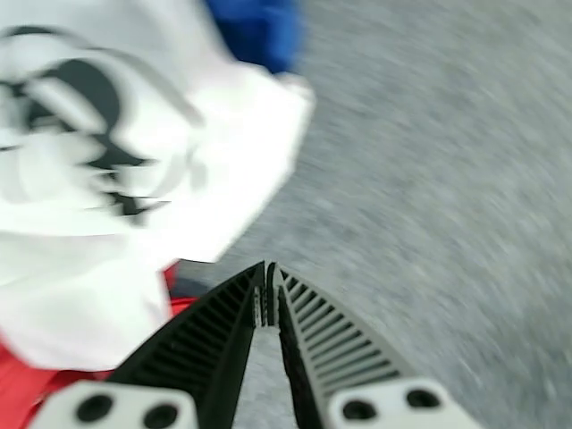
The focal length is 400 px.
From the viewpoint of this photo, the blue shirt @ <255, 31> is 22.9 centimeters away.
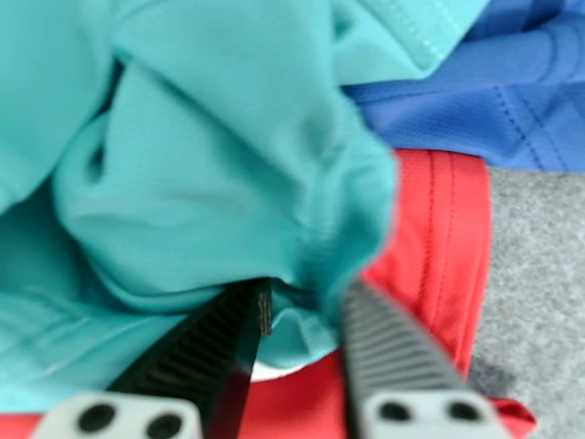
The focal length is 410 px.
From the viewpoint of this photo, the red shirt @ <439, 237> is 12.9 centimeters away.
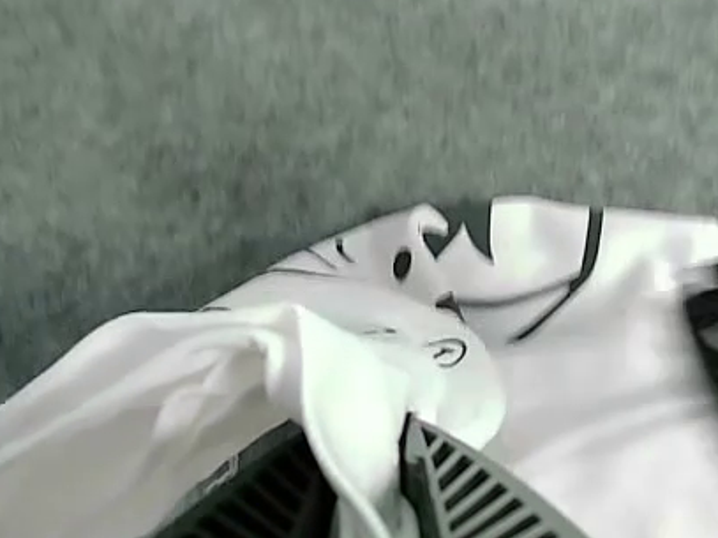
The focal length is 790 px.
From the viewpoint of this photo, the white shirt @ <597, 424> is 23.6 centimeters away.
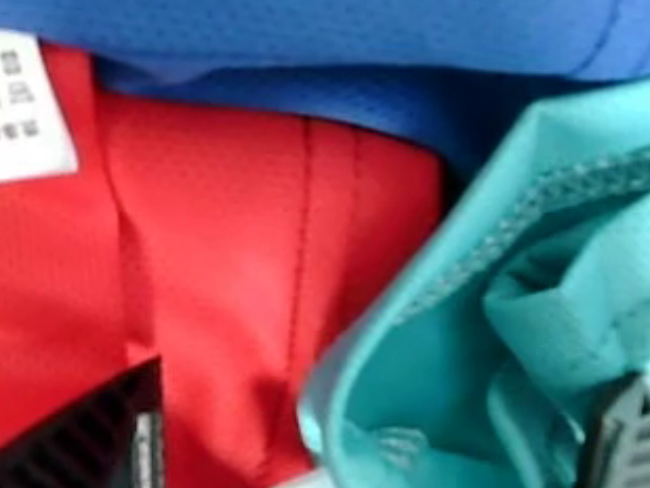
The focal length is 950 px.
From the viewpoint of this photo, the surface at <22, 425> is 11.5 centimeters away.
